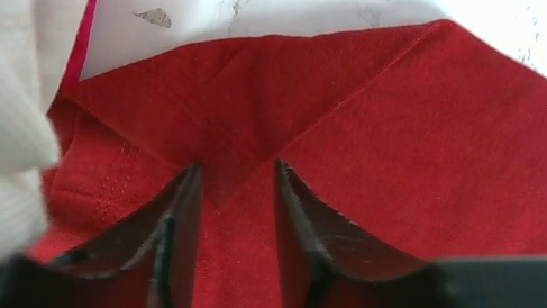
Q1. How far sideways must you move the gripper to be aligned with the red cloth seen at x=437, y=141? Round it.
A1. 8 cm right

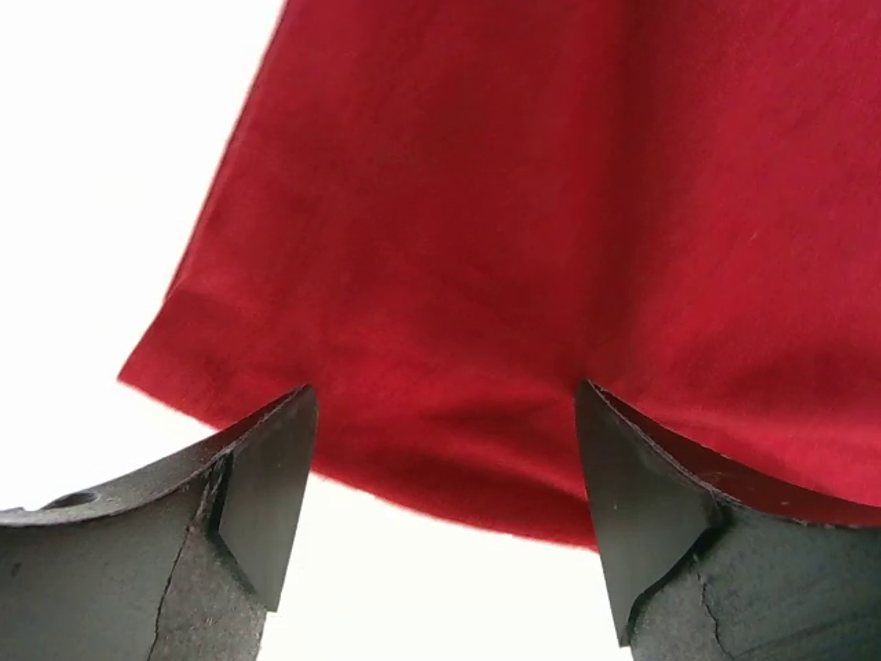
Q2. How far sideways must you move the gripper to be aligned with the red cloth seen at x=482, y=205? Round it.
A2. 1 cm right

